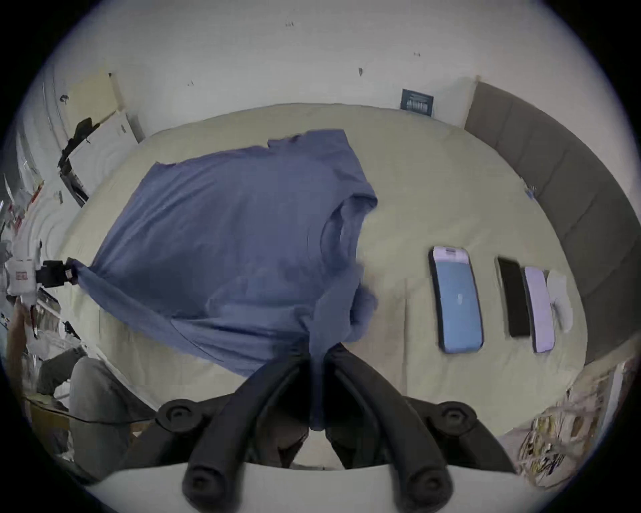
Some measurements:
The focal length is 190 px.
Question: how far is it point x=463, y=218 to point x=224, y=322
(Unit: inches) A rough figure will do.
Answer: 16

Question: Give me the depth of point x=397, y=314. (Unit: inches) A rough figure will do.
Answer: 8

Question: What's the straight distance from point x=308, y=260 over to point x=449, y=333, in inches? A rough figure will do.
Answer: 8

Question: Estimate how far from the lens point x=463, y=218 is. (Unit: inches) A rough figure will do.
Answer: 11

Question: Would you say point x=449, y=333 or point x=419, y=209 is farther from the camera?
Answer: point x=419, y=209

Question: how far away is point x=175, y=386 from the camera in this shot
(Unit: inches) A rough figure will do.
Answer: 6

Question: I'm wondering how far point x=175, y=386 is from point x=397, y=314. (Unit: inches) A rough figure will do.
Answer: 12

